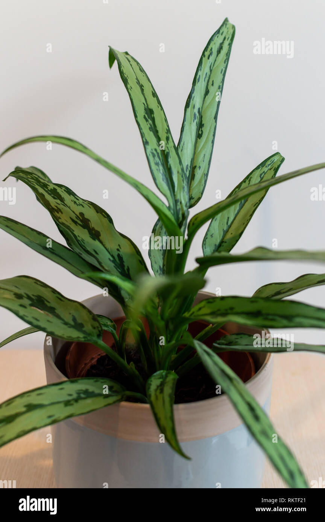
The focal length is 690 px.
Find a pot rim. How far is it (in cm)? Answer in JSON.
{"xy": [175, 406], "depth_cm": 40.5}
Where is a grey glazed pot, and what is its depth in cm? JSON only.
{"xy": [138, 436], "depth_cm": 41.3}
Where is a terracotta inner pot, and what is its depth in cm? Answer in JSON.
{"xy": [91, 352], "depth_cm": 52.0}
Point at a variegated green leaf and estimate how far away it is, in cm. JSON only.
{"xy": [204, 110], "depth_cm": 47.3}
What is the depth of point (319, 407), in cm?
65.3
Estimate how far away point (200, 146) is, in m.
0.47
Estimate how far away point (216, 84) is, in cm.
47.1
